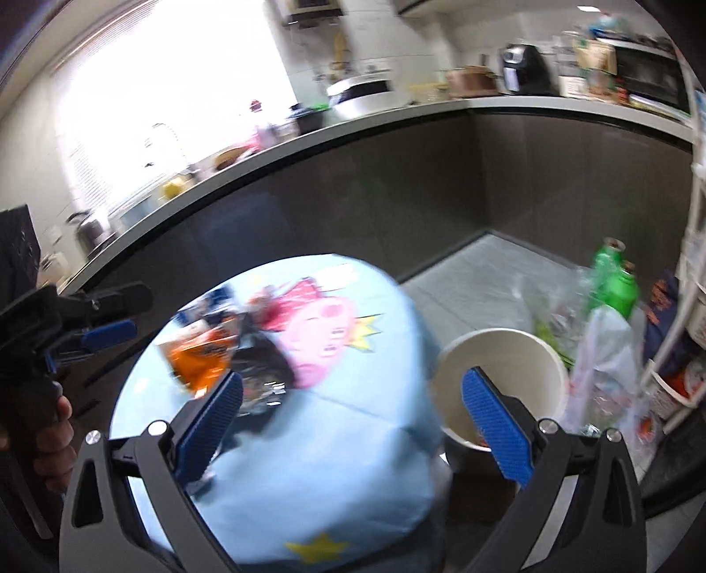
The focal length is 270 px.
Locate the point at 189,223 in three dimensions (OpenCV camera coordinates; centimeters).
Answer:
(-57.2, -24.3, 80.1)

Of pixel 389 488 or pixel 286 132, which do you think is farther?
pixel 286 132

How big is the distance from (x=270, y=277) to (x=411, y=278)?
93.1cm

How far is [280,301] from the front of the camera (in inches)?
17.33

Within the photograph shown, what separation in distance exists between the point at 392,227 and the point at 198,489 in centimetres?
113.2

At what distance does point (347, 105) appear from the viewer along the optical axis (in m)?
1.042

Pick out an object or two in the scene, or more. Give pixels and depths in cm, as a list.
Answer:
- white trash bucket (503, 375): 40.9 cm
- dark wrapper (265, 366): 26.1 cm
- light blue cartoon-pig cloth (336, 476): 18.8 cm
- orange bag (199, 357): 25.0 cm

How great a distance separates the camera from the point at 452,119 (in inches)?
40.87

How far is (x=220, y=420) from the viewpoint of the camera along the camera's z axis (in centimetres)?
8.2

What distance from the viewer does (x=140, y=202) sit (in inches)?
40.19

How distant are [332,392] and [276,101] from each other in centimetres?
151.1

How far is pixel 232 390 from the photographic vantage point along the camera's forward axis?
0.095 meters

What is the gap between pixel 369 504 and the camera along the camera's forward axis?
16.8 cm

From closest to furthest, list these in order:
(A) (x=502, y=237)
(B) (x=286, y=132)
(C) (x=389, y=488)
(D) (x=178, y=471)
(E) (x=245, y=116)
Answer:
(D) (x=178, y=471), (C) (x=389, y=488), (B) (x=286, y=132), (E) (x=245, y=116), (A) (x=502, y=237)

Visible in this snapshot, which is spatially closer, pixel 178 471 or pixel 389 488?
pixel 178 471

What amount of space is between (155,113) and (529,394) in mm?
1796

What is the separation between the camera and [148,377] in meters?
0.378

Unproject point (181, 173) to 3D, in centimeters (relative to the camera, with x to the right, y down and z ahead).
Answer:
(-86.3, -59.9, 106.3)
